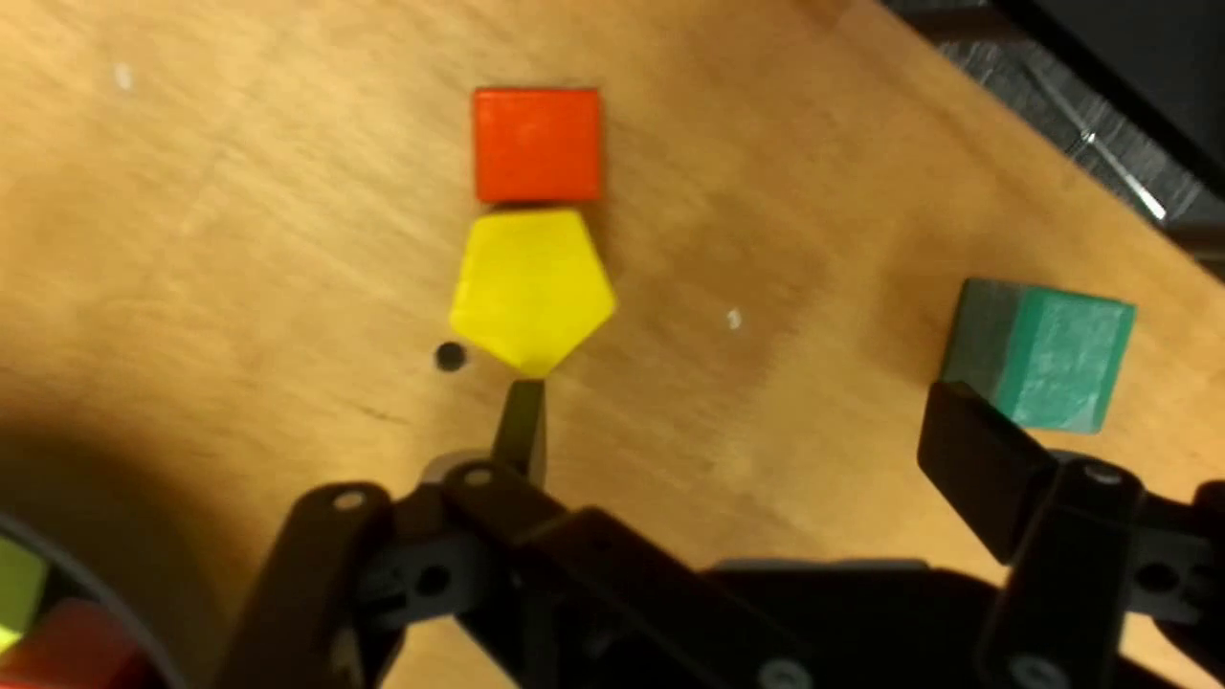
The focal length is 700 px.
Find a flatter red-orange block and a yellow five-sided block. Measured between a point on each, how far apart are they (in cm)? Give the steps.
Flatter red-orange block: pixel (539, 144), depth: about 18.1 cm
Yellow five-sided block: pixel (531, 293), depth: about 16.5 cm
Difference across the image: about 3.9 cm
Depth difference = 18.1 - 16.5 = 1.6 cm
Distance = sqrt(difference across the image^2 + depth difference^2) = sqrt(3.9^2 + 1.6^2) = 4.2 cm
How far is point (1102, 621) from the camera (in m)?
0.08
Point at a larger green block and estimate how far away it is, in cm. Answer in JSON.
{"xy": [1066, 358], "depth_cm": 20.3}
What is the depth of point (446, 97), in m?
0.19
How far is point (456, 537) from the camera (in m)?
0.11
